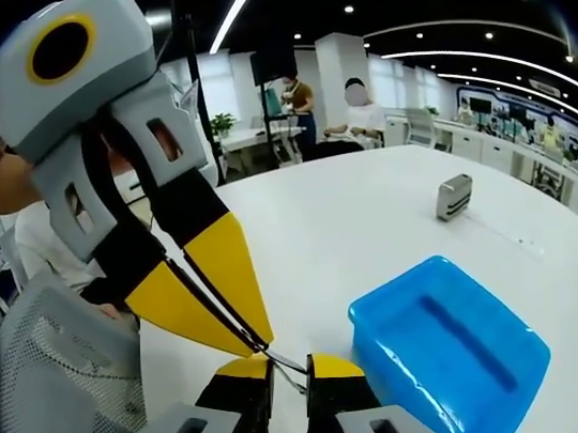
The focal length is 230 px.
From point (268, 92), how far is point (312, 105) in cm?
83.6

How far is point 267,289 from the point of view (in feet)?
0.869

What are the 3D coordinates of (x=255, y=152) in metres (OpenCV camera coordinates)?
(-0.388, -0.753, 2.538)

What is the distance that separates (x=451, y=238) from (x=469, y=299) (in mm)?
173

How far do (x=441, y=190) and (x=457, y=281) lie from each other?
0.220m

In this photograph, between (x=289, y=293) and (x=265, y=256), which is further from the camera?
(x=265, y=256)

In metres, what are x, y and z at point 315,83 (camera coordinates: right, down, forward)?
(0.539, -2.818, 4.147)

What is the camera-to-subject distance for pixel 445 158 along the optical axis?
0.731 metres

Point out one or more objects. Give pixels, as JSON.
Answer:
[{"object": "tweezers", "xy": [217, 302]}]

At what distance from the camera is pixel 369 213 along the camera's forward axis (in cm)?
40.1

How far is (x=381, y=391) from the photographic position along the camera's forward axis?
13.0 centimetres

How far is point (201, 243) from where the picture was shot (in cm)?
7.3

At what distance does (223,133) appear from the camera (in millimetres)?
2795

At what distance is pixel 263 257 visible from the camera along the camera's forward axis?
325mm

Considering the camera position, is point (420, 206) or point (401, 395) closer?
point (401, 395)

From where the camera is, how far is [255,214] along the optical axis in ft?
1.508

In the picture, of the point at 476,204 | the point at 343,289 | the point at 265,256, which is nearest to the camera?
the point at 343,289

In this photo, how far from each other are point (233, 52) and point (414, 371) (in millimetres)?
4969
